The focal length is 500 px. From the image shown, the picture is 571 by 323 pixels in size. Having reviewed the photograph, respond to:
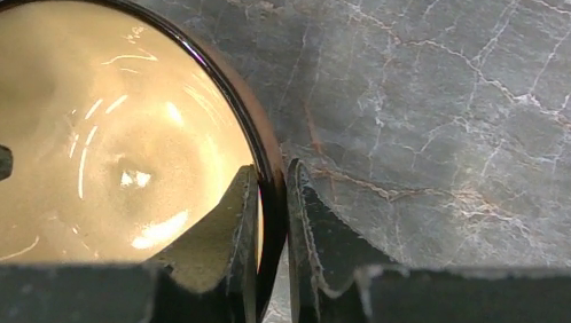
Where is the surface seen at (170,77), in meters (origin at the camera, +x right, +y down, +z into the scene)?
(-0.040, -0.029, 0.170)

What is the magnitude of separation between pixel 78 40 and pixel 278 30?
7.4 centimetres

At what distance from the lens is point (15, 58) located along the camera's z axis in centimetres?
15.9

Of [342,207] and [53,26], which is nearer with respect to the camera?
[53,26]

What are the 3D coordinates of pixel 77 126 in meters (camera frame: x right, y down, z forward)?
(-0.079, -0.013, 0.185)

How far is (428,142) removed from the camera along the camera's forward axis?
0.18 metres

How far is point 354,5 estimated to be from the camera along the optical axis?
18.2 cm

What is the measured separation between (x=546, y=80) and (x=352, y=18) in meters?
0.07

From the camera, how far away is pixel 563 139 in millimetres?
169

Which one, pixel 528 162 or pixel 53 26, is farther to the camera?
pixel 528 162

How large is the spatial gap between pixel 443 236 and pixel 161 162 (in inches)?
4.26

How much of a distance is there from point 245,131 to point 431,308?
10.5cm

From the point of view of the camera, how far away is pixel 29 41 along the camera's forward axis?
0.16 m

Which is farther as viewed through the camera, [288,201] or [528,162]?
[528,162]

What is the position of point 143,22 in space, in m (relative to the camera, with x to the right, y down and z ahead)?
(-0.042, -0.041, 0.143)

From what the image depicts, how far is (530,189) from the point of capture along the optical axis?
174mm

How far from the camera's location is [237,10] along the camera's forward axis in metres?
0.19

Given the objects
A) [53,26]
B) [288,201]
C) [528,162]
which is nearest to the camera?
[288,201]

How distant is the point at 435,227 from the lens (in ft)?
0.60

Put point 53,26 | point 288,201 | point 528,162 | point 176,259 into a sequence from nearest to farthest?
1. point 176,259
2. point 288,201
3. point 53,26
4. point 528,162

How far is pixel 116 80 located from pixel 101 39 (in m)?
0.02

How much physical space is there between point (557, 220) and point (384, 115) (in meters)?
0.07

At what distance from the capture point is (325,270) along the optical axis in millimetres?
74
